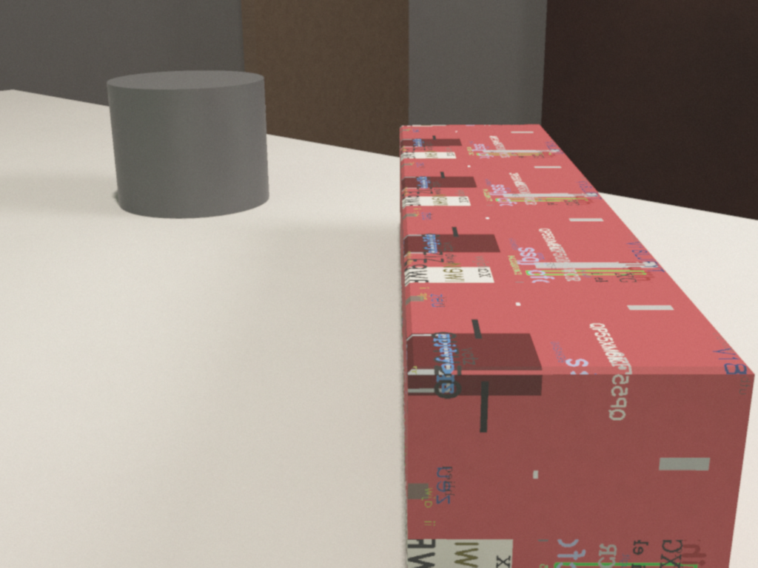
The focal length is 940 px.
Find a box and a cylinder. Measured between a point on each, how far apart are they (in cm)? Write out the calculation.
Box: pixel (553, 371), depth ≈ 12.7 cm
Cylinder: pixel (189, 143), depth ≈ 33.0 cm
Offset across the image ≈ 10.9 cm
Depth offset = 33.0 - 12.7 = 20.3 cm
Distance = √(offset across the image² + depth offset²) = √(10.9² + 20.3²) = 23.0 cm
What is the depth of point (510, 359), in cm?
12.9
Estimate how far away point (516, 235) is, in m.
0.186
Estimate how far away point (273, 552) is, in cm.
14.8
